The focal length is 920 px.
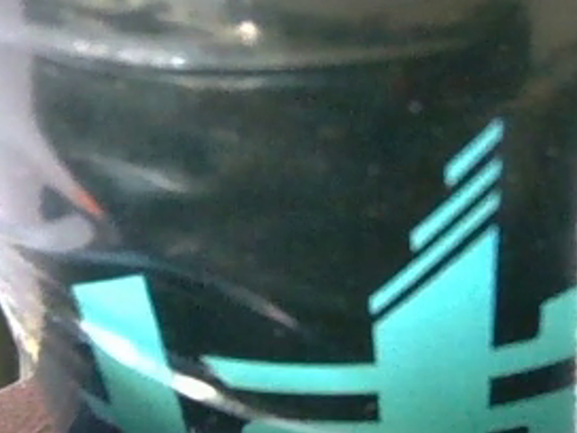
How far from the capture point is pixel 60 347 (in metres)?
0.072

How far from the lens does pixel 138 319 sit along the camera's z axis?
0.214ft

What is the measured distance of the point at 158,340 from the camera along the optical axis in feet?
0.214

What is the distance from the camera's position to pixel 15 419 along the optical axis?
9.8cm

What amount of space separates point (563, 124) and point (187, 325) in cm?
2.8

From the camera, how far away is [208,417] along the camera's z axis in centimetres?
6.7

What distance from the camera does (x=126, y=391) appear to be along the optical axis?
7.0 centimetres

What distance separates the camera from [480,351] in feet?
0.194

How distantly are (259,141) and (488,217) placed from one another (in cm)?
1.4

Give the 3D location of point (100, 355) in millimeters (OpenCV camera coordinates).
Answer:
(-13, 10, 69)

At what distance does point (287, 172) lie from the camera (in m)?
0.055

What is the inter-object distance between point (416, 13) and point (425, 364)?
0.023 metres

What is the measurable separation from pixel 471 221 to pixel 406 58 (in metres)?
0.011

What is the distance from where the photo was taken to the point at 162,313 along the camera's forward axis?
64 mm

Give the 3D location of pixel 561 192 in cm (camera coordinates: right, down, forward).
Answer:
(1.7, -0.1, 5.4)

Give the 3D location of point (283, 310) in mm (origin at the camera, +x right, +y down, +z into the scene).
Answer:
(0, 6, 60)
